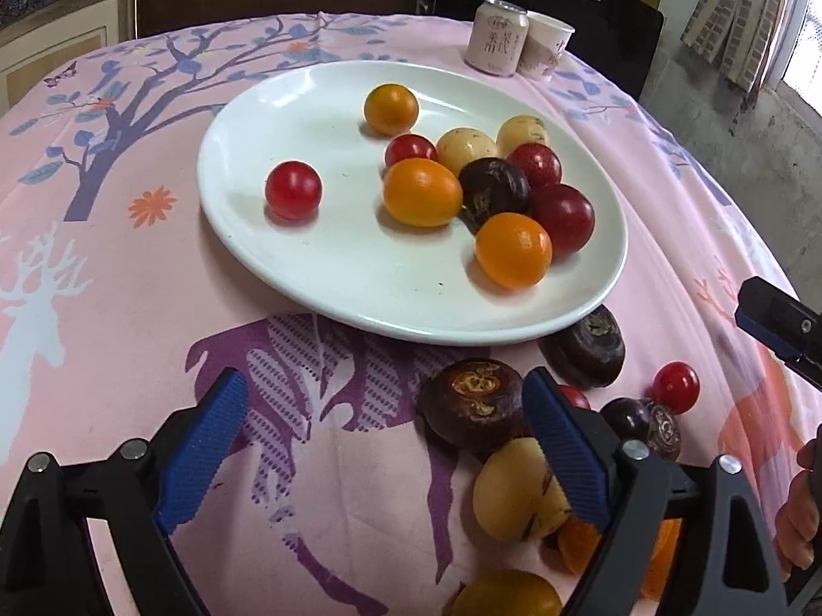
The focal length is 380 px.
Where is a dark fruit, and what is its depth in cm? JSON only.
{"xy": [473, 403], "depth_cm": 12.5}
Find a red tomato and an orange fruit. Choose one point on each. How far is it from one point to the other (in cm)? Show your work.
Red tomato: pixel (292, 190), depth ≈ 17.4 cm
Orange fruit: pixel (513, 249), depth ≈ 16.3 cm
Difference in the image plane ≈ 10.6 cm
Depth difference = 17.4 - 16.3 = 1.1 cm
Total distance = √(difference in the image plane² + depth difference²) = √(10.6² + 1.1²) = 10.7 cm
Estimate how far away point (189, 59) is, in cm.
33.7
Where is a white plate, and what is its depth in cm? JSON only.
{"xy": [364, 271], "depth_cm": 17.9}
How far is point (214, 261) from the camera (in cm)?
18.0
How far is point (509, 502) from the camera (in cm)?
10.3
